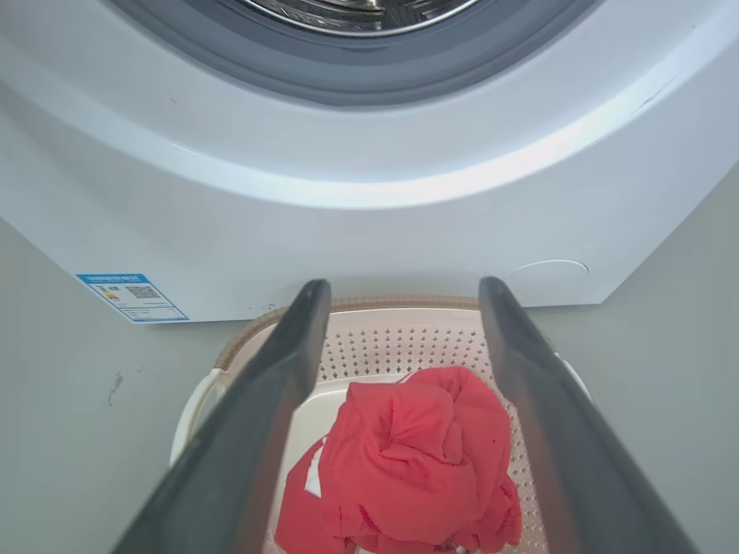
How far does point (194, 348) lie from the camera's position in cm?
51.5

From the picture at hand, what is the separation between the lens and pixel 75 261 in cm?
39.1

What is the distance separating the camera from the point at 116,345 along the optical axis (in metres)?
0.522

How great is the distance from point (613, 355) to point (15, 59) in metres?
0.636

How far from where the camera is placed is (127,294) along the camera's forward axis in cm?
44.2

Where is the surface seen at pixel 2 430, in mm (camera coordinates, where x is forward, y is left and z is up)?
(474, 429, -180)

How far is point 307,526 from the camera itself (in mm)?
367

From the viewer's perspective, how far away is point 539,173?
0.937 feet

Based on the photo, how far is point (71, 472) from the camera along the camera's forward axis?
1.467 ft

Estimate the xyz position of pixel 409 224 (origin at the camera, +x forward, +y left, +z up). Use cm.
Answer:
(34.1, -3.6, 4.8)

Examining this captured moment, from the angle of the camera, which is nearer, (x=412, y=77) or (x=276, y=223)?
(x=412, y=77)

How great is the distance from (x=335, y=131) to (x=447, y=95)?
3.39 inches

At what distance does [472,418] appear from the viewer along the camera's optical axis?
377 mm

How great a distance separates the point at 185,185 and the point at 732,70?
0.389 m

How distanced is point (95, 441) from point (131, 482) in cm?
6.9

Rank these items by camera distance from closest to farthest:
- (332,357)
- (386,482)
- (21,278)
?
(386,482) < (332,357) < (21,278)

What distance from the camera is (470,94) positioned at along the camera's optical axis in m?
0.254

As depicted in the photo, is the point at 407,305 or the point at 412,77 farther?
the point at 407,305

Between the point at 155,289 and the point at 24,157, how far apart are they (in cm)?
18.0

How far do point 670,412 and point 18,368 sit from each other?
2.682 feet

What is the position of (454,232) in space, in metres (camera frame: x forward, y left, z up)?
(0.350, -0.080, 0.041)

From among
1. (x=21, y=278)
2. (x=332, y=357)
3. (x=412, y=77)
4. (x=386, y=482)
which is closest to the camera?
(x=412, y=77)

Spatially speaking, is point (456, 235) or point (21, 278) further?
point (21, 278)
